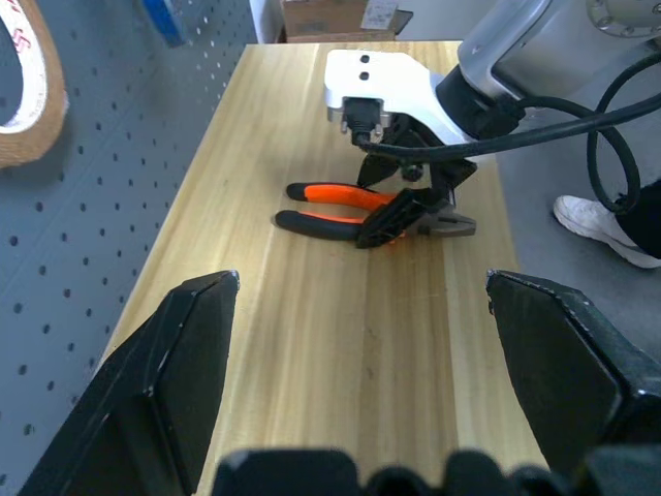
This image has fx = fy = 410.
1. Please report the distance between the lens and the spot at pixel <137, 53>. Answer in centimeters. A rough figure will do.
30 centimeters
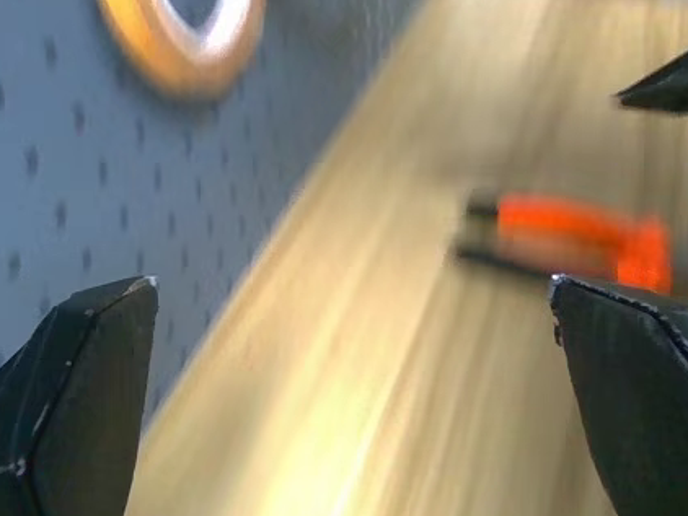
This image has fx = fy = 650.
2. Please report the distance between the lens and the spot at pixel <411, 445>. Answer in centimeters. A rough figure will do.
28 centimeters
